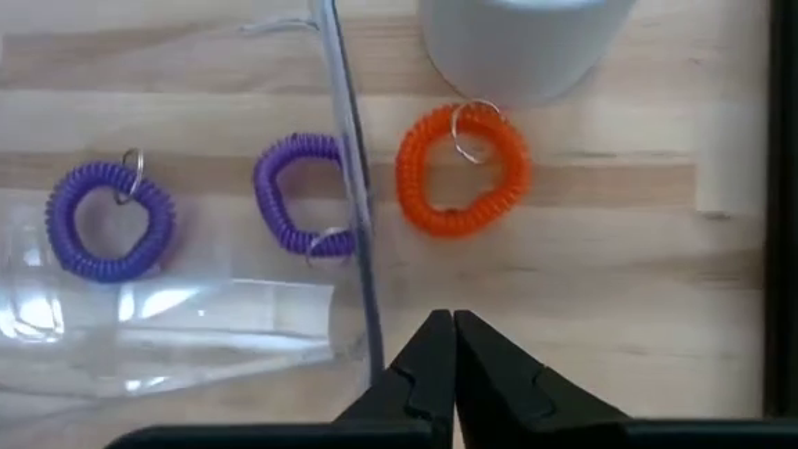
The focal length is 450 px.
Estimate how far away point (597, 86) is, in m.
0.179
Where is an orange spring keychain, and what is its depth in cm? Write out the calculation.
Pixel: (477, 117)
Edge pixels: (402, 208), (514, 130)
Size in pixels = √((514 − 402)² + (208 − 130)²) = 136 px
Physical size ≈ 5.3 cm
Distance = focal length × physical size ÷ size in pixels = 450 × 5.3 ÷ 136 = 17.5 cm
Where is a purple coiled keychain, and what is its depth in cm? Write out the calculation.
Pixel: (100, 173)
Edge pixels: (53, 249), (165, 193)
Size in pixels = √((165 − 53)² + (249 − 193)²) = 125 px
Physical size ≈ 5.3 cm
Distance = focal length × physical size ÷ size in pixels = 450 × 5.3 ÷ 125 = 19.1 cm
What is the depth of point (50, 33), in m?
0.205
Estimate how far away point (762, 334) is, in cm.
17.0
